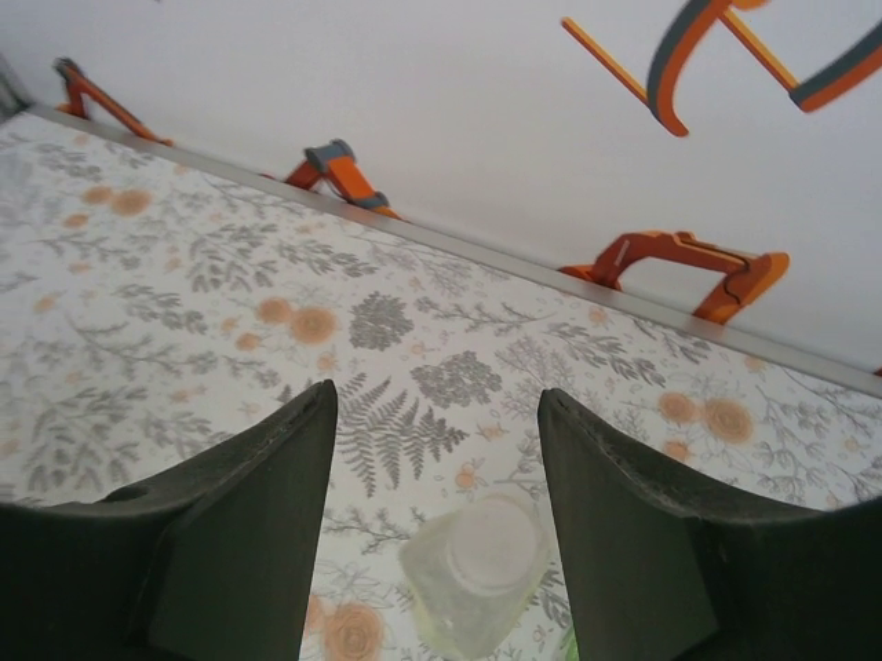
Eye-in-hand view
Operator: The round whitish cap near [492, 548] left or right of gripper? Format: JSON
Robot: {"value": "right"}
Operator: gripper needs to avoid the pale yellowish bottle near [476, 579] — move left or right? Format: JSON
Robot: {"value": "left"}
